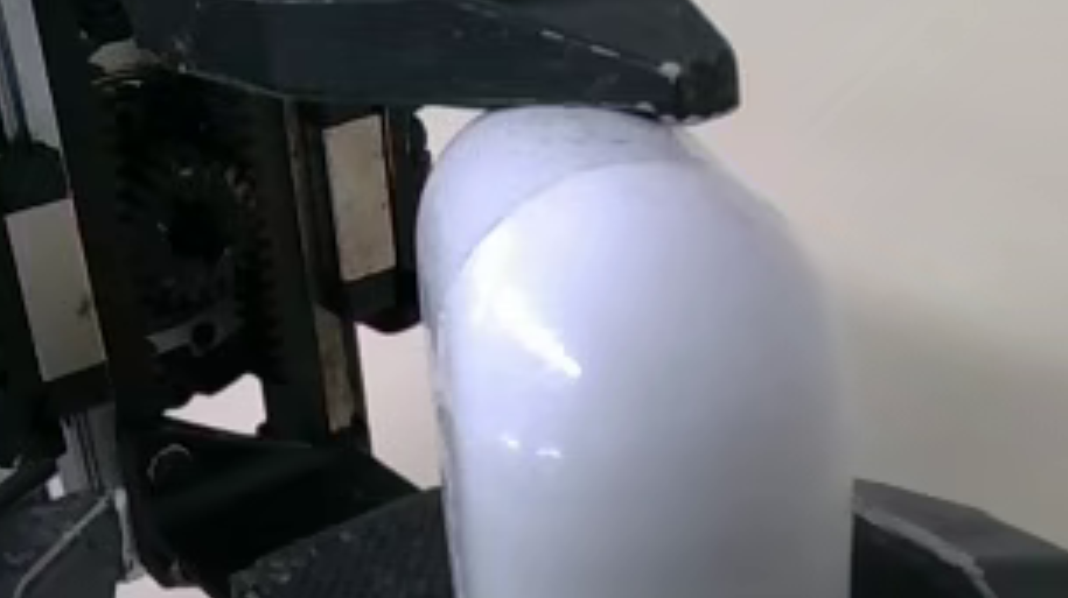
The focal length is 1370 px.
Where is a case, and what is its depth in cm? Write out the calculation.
Location: (639, 596)
Edges: (453, 565), (850, 525)
Size in the image = √((850 - 453)² + (565 - 525)²) = 399 px
Real size ≈ 2.1 cm
Distance = focal length × real size / size in the image = 1370 × 2.1 / 399 = 7.2 cm
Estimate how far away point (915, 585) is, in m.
0.080
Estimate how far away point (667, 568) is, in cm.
6.9
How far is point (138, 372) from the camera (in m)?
0.150
